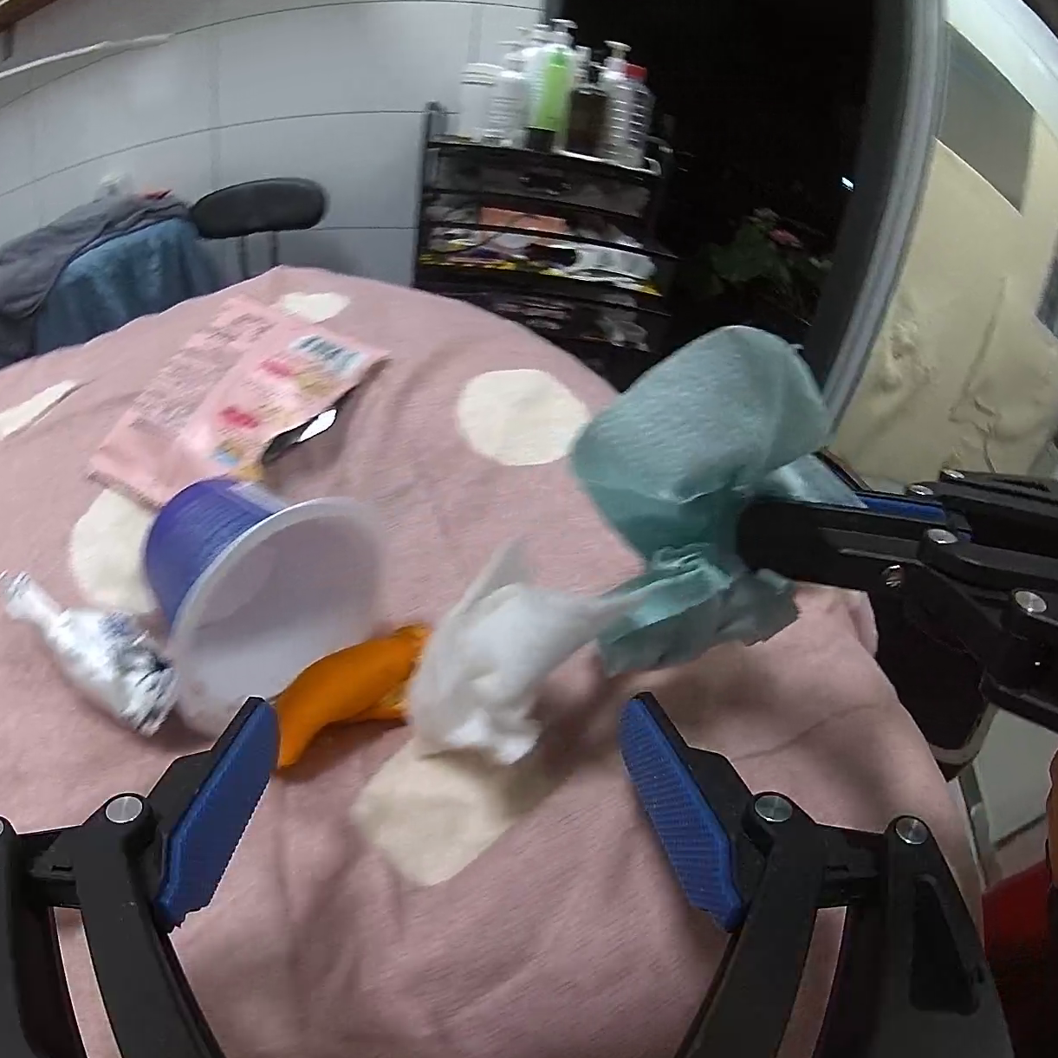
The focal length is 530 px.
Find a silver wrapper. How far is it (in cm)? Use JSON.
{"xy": [95, 656], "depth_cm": 14.3}
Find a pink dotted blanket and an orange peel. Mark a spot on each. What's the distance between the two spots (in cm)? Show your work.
Pink dotted blanket: at (450, 914), depth ≈ 10.7 cm
Orange peel: at (355, 698), depth ≈ 18.1 cm
Difference in the image plane ≈ 4.9 cm
Depth difference = 18.1 − 10.7 = 7.4 cm
Total distance = √(difference in the image plane² + depth difference²) = √(4.9² + 7.4²) = 8.9 cm
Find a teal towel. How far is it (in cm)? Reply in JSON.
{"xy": [700, 464], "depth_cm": 9.5}
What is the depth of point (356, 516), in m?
0.170
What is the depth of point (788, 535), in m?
0.098
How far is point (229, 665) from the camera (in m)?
0.192
